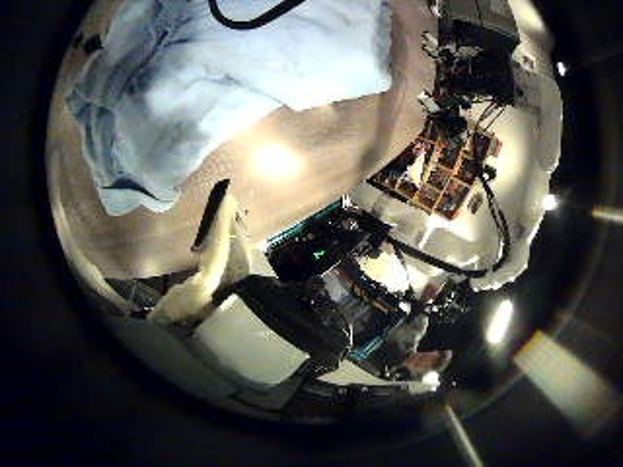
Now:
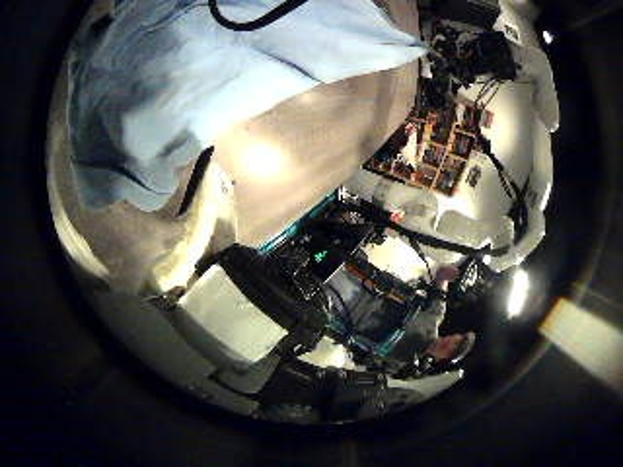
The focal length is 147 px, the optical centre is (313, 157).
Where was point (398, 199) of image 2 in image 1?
[397, 215]
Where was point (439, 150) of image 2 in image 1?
[444, 173]
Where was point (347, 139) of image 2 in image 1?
[356, 158]
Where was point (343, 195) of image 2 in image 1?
[347, 203]
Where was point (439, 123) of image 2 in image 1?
[447, 146]
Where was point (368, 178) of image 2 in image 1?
[371, 192]
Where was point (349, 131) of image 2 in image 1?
[359, 152]
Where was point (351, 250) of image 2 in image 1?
[346, 252]
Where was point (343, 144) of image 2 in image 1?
[352, 162]
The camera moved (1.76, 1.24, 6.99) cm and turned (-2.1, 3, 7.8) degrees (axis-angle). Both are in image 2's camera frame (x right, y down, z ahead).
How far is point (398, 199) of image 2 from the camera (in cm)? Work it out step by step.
In image 1: (397, 215)
Lens distortion: too large to triangulate
Estimated depth ~ 38.6 cm
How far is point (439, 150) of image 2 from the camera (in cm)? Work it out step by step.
In image 1: (444, 173)
Lens distortion: too large to triangulate
Estimated depth ~ 180.2 cm
